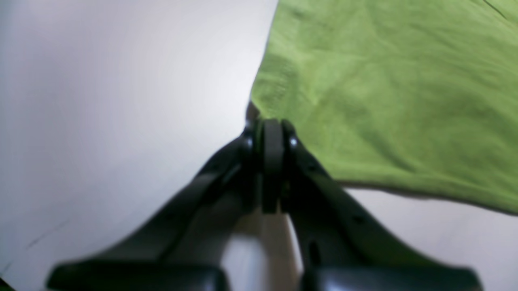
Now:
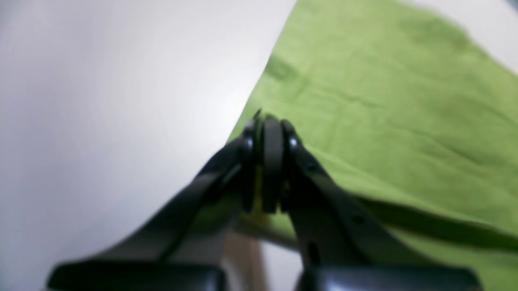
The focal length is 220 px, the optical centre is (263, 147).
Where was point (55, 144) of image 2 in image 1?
[80, 15]
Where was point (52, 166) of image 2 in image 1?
[78, 33]
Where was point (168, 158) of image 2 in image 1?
[198, 29]
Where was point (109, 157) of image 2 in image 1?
[136, 27]
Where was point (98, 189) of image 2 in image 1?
[127, 55]
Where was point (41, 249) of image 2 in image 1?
[71, 106]
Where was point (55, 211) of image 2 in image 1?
[84, 73]
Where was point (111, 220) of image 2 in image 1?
[142, 82]
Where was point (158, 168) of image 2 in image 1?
[189, 38]
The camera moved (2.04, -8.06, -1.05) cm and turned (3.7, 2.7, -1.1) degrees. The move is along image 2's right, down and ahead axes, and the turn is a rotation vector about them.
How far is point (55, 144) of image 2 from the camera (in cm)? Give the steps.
In image 1: (80, 15)
Lens distortion: small
Corrected for the turn = (80, 15) rotated by (-3.7, -2.7, 1.1) degrees = (72, 25)
Shift in y = 25 - 144 = -119 px
Pixels from centre = 25 - 147 = -122 px
Depth = (focal length * move down - pixels from centre * move ahead) / shift = (220 * (-8.06) - (-122) * (-1.05)) / (-119) = (-1773.2 - 128.1) / (-119) = -1901.3 / (-119) = 16.0 cm
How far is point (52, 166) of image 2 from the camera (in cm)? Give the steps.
In image 1: (78, 33)
Lens distortion: small
Corrected for the turn = (78, 33) rotated by (-3.7, -2.7, 1.1) degrees = (68, 43)
Shift in y = 43 - 166 = -123 px
Pixels from centre = 43 - 147 = -104 px
Depth = (focal length * move down - pixels from centre * move ahead) / shift = (220 * (-8.06) - (-104) * (-1.05)) / (-123) = (-1773.2 - 109.2) / (-123) = -1882.4 / (-123) = 15.3 cm
